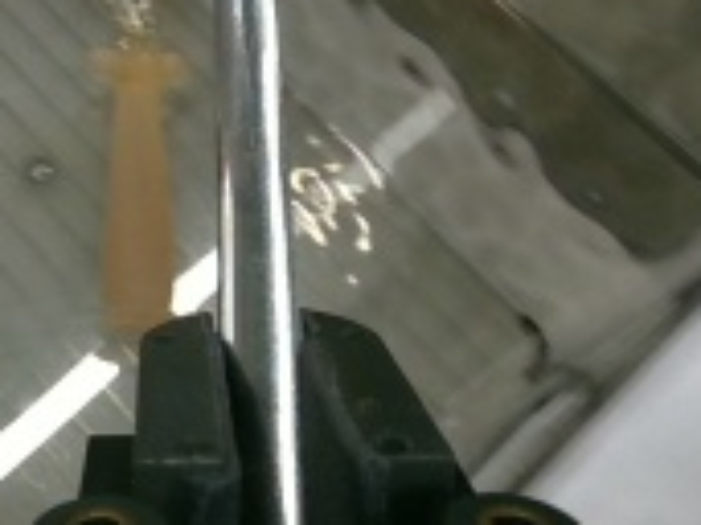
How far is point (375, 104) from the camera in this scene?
269mm

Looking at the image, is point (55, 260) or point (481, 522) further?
point (55, 260)

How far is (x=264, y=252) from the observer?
84mm

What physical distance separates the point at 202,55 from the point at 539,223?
0.353 ft

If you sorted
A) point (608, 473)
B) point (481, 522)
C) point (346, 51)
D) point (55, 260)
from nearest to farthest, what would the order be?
point (481, 522)
point (55, 260)
point (608, 473)
point (346, 51)

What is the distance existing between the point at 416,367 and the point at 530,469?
39mm

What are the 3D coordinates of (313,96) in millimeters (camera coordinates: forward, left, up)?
(263, 12, 48)

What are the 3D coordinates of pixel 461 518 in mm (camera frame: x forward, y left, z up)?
(67, -8, -19)

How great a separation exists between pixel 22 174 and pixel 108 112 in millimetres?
31

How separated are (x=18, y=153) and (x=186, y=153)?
0.05 metres

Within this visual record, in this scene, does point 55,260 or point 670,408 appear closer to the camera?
point 55,260

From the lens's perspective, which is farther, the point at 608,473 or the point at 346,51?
the point at 346,51

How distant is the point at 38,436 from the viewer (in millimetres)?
202

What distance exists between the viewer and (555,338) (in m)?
0.25

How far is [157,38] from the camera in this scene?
0.26 meters

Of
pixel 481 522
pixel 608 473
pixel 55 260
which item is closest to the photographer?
pixel 481 522

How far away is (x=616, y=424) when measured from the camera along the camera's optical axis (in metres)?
0.25

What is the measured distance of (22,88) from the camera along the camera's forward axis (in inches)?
9.45

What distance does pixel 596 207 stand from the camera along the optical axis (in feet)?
0.90

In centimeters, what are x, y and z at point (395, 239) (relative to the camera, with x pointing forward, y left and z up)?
(25.2, -1.1, 0.6)

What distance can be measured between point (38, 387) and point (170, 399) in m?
0.14

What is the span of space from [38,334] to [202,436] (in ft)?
0.51

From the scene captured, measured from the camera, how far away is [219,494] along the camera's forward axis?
0.07m
